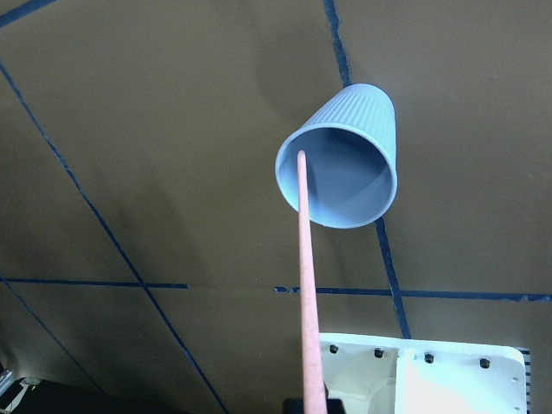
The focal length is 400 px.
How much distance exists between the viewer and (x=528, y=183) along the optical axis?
33.3 cm

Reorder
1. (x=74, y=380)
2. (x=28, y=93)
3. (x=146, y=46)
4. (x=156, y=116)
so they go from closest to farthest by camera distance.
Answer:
(x=146, y=46)
(x=156, y=116)
(x=28, y=93)
(x=74, y=380)

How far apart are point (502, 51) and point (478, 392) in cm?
40.0

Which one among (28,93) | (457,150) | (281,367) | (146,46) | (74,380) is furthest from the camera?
(74,380)

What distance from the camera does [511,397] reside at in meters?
0.474

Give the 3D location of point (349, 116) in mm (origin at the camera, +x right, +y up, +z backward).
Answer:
(47, 58, -257)

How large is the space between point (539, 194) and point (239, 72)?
0.915 ft

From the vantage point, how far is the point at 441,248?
401mm

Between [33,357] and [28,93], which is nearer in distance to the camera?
[28,93]

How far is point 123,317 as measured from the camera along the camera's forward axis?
28.78 inches

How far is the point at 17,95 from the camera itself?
0.486 m

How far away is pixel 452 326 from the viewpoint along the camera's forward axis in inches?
18.08

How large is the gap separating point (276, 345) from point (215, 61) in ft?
1.389

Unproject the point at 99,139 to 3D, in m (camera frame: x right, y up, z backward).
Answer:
(-0.210, 0.080, -0.480)

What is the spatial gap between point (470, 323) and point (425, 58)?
0.298 m

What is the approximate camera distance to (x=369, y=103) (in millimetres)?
288

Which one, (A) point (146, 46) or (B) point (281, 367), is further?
(B) point (281, 367)

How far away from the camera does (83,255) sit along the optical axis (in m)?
0.649

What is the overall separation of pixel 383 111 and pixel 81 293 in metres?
0.655

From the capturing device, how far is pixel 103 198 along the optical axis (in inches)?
21.48

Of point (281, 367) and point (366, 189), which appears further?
point (281, 367)

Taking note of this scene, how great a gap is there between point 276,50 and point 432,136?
0.497 ft

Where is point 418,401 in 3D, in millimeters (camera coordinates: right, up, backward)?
(166, -226, -467)
